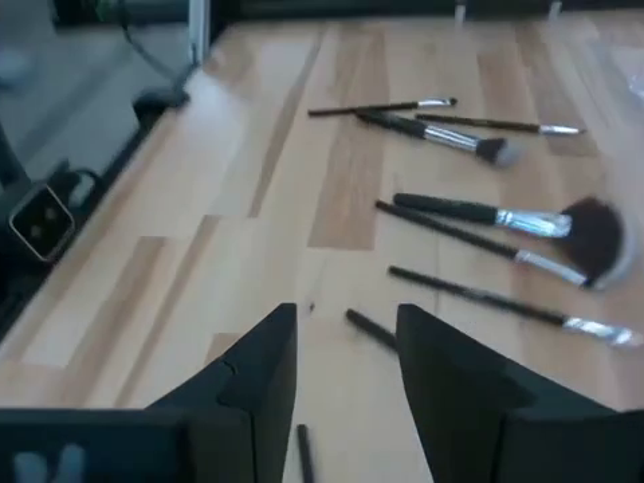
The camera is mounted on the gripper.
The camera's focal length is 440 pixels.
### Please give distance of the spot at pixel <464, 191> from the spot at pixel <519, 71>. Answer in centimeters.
about 19.5 centimeters

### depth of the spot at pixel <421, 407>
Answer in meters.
about 0.088 meters

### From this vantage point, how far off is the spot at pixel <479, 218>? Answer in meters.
about 0.306 meters

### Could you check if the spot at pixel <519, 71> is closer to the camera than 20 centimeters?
nope

